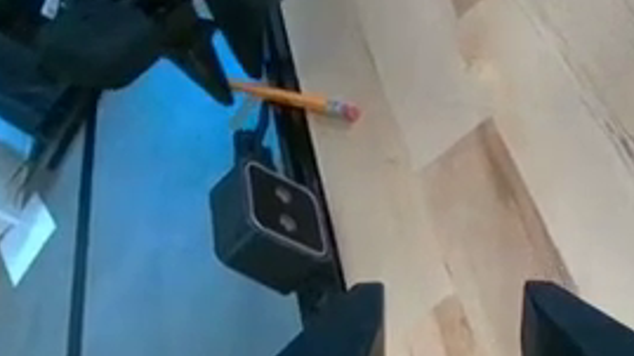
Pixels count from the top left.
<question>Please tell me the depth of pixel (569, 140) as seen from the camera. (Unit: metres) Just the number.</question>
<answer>0.293</answer>
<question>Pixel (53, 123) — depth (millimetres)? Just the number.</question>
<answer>3392</answer>
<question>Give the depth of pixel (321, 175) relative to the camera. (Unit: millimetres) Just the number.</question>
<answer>397</answer>
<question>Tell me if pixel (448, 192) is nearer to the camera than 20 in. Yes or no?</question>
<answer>yes</answer>
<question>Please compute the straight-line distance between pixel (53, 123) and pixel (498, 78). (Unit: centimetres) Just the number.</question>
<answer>328.7</answer>
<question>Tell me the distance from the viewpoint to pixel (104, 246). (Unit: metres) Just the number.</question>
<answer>2.485</answer>
